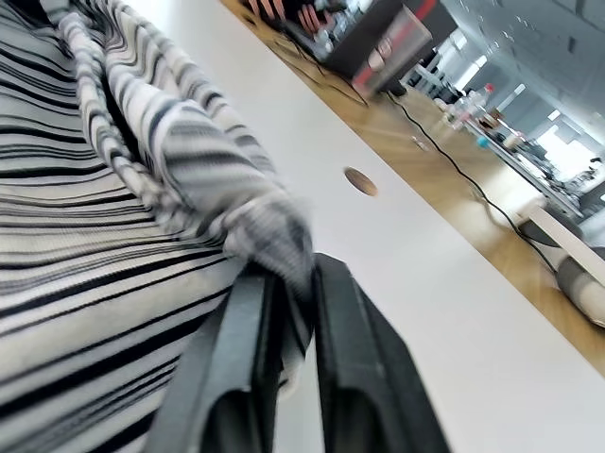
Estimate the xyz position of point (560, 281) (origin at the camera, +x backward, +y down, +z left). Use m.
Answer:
(-0.467, 0.062, -0.424)

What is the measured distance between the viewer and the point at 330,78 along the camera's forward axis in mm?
650

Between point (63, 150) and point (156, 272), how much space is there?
0.270ft

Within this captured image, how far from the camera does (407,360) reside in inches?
2.43

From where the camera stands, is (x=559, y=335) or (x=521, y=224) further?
(x=521, y=224)

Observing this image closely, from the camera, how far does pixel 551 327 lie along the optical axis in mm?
338

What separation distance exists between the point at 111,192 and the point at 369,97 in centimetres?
76.6

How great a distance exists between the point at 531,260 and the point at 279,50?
0.62m

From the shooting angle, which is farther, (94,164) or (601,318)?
(601,318)

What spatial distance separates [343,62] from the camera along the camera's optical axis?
687 millimetres

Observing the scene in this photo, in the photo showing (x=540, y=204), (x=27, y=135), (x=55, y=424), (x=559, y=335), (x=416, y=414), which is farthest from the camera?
(x=540, y=204)

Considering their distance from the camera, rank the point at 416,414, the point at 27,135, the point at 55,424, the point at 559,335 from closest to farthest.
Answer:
1. the point at 416,414
2. the point at 55,424
3. the point at 27,135
4. the point at 559,335

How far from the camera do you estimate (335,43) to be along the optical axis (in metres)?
0.65

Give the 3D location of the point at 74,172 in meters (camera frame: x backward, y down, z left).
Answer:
(-0.127, -0.032, 0.100)

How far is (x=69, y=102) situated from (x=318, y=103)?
36.9cm

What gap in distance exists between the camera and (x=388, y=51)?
0.65m

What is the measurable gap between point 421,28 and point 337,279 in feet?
2.48

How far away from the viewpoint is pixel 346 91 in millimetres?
654

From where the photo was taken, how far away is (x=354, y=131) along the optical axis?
0.48 meters

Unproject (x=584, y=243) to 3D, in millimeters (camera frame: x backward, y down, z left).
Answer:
(-443, 0, -442)

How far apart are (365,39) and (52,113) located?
692 mm

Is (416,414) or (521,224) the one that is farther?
(521,224)

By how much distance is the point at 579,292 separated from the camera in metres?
0.43
